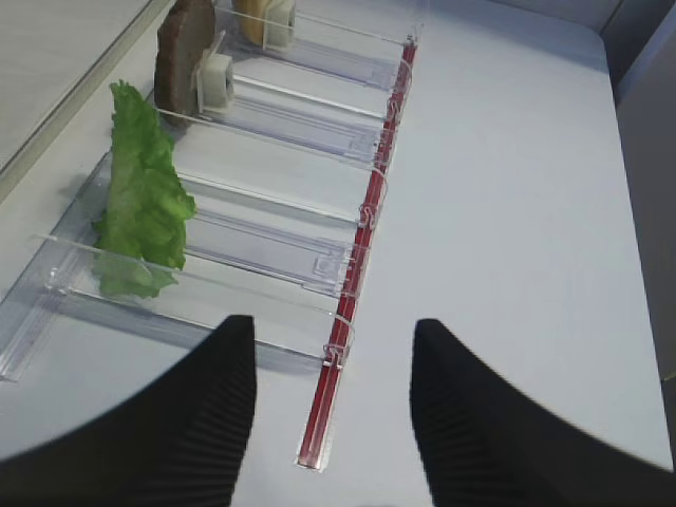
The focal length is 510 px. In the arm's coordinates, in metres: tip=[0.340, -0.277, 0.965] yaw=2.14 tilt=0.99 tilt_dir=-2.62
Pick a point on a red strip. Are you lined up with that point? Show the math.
Red strip: pixel (330, 377)
Going straight down, the gripper lands at: (311, 478)
Gap right in the image ~ 0.009 m
Gap up in the image ~ 0.053 m
Image right, in the arm's axes = (cos(yaw), sin(yaw)) = (cos(2.14), sin(2.14)) = (-0.539, 0.842)
Image up, in the arm's axes = (-sin(yaw), cos(yaw)) = (-0.842, -0.539)
Move = gap right * image right + gap up * image up = 0.009 * (-0.539, 0.842) + 0.053 * (-0.842, -0.539) = (-0.049, -0.021) m
Target = tip + move = (0.340, -0.277) + (-0.049, -0.021) = (0.291, -0.298) m
Distance to move = sqrt((-0.049)**2 + (-0.021)**2) = 0.053 m
Lined up (within 0.02 m)? 0.053 >= 0.02, so no
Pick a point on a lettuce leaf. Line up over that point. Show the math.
Lettuce leaf: pixel (142, 224)
Going straight down, the gripper lands at: (311, 478)
Gap right in the image ~ -0.094 m
Gap up in the image ~ 0.110 m
Image right, in the arm's axes = (cos(yaw), sin(yaw)) = (cos(2.14), sin(2.14)) = (-0.539, 0.842)
Image up, in the arm's axes = (-sin(yaw), cos(yaw)) = (-0.842, -0.539)
Move = gap right * image right + gap up * image up = -0.094 * (-0.539, 0.842) + 0.110 * (-0.842, -0.539) = (-0.042, -0.138) m
Target = tip + move = (0.340, -0.277) + (-0.042, -0.138) = (0.298, -0.415) m
Distance to move = sqrt((-0.042)**2 + (-0.138)**2) = 0.144 m
Already lined up (within 0.02 m)? 0.144 >= 0.02, so no
